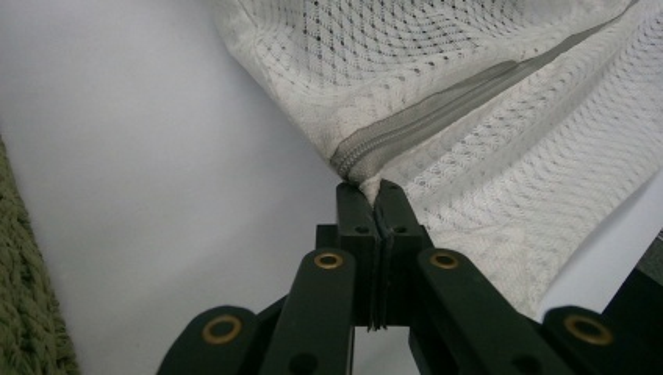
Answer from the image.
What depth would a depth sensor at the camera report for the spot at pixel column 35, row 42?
20.0cm

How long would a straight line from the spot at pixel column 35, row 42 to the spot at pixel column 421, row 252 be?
25.4cm

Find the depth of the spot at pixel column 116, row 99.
18.3cm

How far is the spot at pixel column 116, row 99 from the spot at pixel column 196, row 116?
4.5cm

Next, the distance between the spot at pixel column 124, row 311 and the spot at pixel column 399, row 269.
10.7cm

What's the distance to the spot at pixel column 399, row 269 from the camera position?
7.7cm

